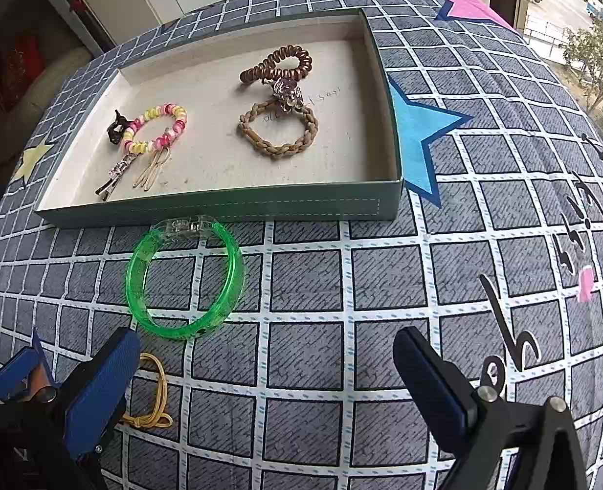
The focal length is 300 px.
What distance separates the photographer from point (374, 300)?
14.6 cm

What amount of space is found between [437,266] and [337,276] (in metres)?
0.054

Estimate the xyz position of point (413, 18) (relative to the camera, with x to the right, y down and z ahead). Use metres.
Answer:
(0.135, -0.251, 0.251)

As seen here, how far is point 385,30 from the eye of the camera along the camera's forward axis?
0.811 ft

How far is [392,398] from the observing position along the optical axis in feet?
0.409

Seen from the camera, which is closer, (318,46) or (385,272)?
(385,272)

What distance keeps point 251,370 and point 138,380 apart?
7.4 centimetres

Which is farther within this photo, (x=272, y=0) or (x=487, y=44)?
(x=272, y=0)

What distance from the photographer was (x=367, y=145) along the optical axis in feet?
0.598

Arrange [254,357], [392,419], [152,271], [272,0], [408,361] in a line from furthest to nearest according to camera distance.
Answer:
[272,0], [152,271], [254,357], [392,419], [408,361]

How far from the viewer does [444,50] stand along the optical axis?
0.217 meters

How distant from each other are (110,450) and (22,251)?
0.241 m

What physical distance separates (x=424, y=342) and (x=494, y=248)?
0.293 ft

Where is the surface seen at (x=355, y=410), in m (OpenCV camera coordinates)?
(0.027, 0.077, 0.126)

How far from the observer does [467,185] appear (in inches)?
6.36

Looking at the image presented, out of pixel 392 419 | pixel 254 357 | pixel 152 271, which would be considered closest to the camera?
pixel 392 419

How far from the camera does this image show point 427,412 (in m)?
0.078

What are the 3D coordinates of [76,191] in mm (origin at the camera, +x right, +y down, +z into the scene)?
(-219, -53, 232)

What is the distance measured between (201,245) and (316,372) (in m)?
0.102

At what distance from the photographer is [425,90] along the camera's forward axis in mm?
199

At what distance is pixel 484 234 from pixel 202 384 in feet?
0.574

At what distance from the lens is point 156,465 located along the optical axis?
0.124 metres

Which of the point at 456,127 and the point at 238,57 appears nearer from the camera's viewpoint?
the point at 456,127
